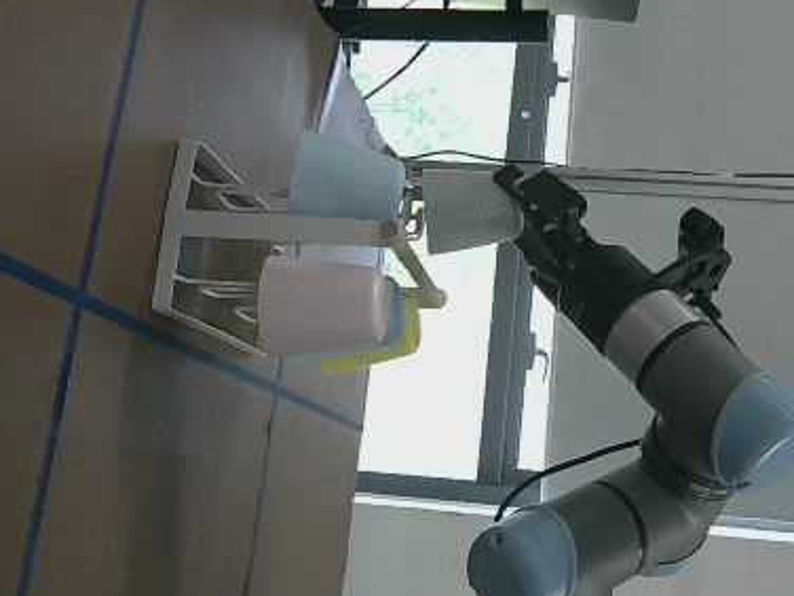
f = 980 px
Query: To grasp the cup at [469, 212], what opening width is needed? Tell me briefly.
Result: Around 2.8 inches across.
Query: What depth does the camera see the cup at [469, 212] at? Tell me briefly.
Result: Looks like 31.0 inches.
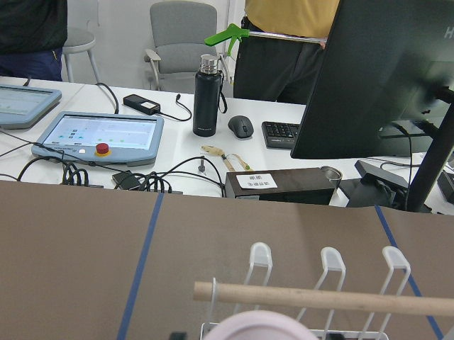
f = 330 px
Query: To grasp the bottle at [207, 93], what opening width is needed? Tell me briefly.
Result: Around 2.6 inches across.
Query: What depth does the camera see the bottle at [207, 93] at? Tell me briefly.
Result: Looks like 35.2 inches.
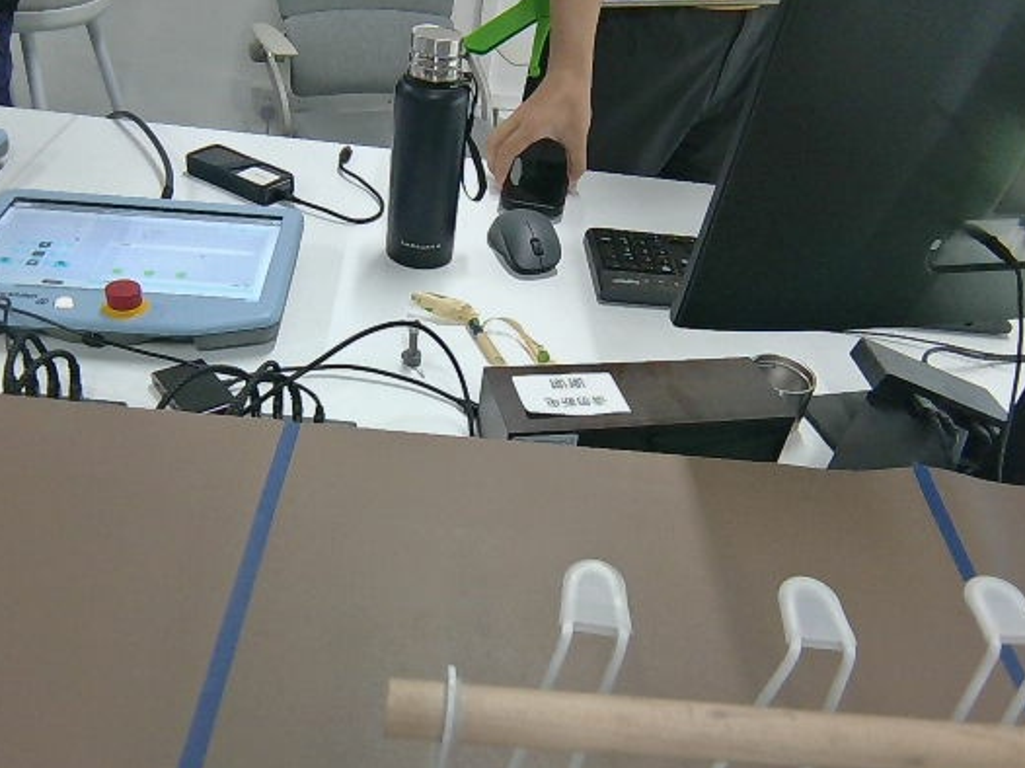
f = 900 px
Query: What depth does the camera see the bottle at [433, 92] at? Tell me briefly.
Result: Looks like 32.5 inches.
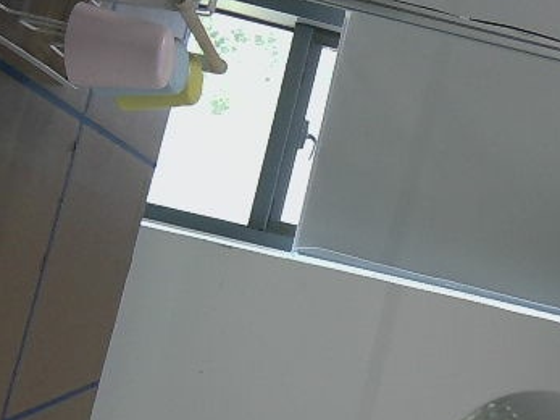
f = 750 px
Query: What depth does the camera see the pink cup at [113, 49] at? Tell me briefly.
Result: Looks like 26.4 inches.
